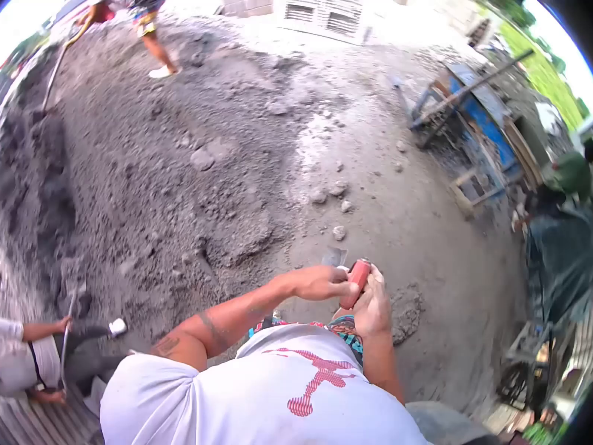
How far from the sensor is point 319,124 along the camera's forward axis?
1949 millimetres

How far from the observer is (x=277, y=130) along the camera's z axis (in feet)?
5.746

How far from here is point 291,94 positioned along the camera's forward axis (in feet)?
6.190

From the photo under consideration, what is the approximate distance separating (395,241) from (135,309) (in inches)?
81.98

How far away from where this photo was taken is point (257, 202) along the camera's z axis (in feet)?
5.088

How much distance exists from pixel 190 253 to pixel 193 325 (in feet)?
3.515

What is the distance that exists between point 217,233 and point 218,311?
116.6 centimetres

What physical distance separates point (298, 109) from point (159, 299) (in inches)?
78.08

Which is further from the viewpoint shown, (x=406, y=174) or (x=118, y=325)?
(x=406, y=174)

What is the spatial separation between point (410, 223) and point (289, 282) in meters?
1.652

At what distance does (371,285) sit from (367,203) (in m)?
1.452

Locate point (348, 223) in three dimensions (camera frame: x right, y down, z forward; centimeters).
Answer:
(39.7, 0.7, 172.7)

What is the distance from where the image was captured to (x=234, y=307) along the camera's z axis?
0.384 m

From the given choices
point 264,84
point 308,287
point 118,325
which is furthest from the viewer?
point 264,84

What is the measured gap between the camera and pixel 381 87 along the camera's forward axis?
208.7cm

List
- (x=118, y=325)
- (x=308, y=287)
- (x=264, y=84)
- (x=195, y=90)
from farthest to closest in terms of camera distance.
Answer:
1. (x=264, y=84)
2. (x=195, y=90)
3. (x=118, y=325)
4. (x=308, y=287)

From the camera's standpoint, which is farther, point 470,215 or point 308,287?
point 470,215

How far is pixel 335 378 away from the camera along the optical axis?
0.250m

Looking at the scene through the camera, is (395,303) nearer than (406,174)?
Yes

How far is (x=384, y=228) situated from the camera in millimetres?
1720

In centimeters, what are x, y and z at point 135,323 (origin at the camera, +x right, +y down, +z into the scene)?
(-123.7, 78.2, 132.6)

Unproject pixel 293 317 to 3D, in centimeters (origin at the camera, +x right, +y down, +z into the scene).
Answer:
(-1.5, 66.1, 150.6)

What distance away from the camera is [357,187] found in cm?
175.1
